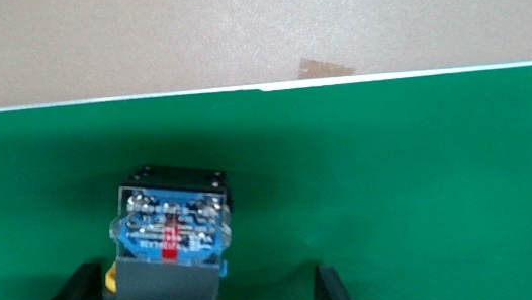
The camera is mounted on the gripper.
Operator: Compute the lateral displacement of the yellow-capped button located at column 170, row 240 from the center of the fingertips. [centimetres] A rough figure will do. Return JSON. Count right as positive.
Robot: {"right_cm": -1}
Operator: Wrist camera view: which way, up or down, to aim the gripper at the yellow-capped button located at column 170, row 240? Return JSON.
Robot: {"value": "up"}
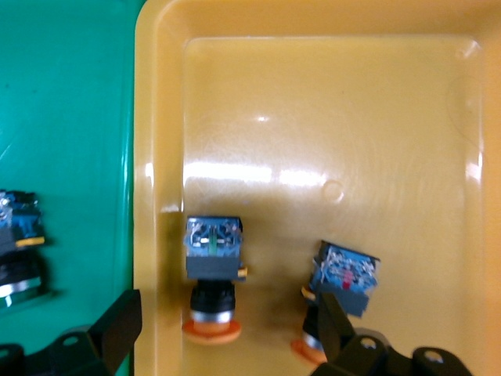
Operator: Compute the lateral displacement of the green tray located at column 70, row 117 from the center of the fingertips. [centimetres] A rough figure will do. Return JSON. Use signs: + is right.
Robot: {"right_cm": -12}
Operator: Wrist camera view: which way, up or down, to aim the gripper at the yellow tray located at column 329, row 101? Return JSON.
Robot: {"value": "up"}
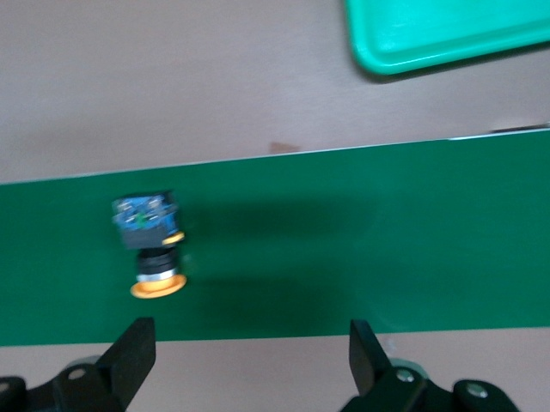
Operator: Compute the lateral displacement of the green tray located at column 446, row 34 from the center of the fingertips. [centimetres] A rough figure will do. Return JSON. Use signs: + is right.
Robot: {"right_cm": 16}
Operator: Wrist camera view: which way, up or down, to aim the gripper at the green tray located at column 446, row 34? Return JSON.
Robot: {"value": "up"}
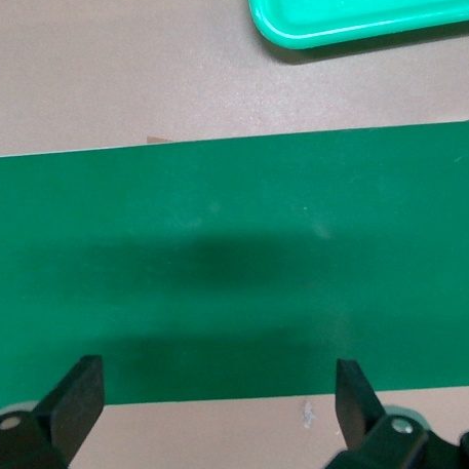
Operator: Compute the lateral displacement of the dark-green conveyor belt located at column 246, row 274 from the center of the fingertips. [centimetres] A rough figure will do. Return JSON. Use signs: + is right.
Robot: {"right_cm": 1}
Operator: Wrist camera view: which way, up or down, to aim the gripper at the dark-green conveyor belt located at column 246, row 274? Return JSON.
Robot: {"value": "up"}
